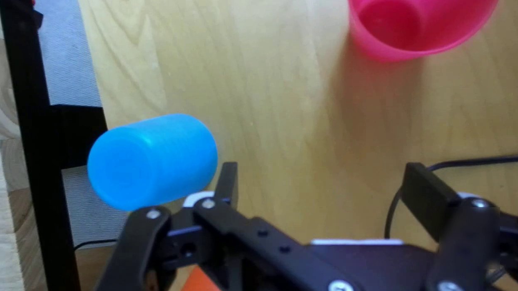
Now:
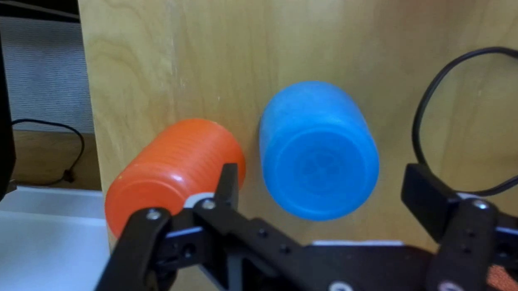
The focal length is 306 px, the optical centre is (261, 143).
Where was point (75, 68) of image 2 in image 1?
hidden
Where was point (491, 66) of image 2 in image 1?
[444, 173]
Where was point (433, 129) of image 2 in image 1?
[415, 232]
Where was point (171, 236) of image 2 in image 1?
on the gripper
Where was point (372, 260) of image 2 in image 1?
on the gripper
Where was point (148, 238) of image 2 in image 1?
on the gripper
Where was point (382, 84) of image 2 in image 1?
[359, 202]
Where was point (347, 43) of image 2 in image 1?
[321, 176]
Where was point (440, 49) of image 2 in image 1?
[397, 167]
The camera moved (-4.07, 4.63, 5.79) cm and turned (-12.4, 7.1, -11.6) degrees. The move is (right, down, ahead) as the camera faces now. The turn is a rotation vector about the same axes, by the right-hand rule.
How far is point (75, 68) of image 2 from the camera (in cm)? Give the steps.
Match in image 1: hidden, so can't triangulate
Estimated depth ~ 102.3 cm
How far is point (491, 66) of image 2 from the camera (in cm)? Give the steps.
Match in image 1: (444, 173)
Lens distortion: small
Without the rotation = (444, 173) rotated by (12.4, -7.1, 11.6) degrees = (392, 137)
Shift in x = 392 - 491 = -99 px
Pixels from centre = 392 - 261 = 131 px
Depth = (focal length * move right - pixels from centre * move ahead) / shift = (306 * (-4.07) - 131 * 5.79) / (-99) = (-1245.42 - 758.49) / (-99) = -2003.91 / (-99) = 20.2 cm
